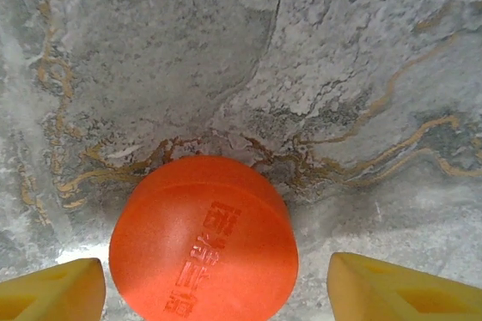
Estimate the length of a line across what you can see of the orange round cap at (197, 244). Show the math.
Real span: about 4.9 cm
Opposite edges: (125, 208), (291, 290)
Span in pixels = sqrt((291 - 125)^2 + (290 - 208)^2) = 185 px
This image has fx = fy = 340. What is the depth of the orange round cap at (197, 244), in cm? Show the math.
Distance = focal length * real span / span in pixels = 340 * 4.9 / 185 = 9.0 cm
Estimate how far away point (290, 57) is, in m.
0.087
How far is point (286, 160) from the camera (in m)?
0.097
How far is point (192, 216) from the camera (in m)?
0.082
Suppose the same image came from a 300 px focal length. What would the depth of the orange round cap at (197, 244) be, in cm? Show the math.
Distance = focal length * real span / span in pixels = 300 * 4.9 / 185 = 7.9 cm
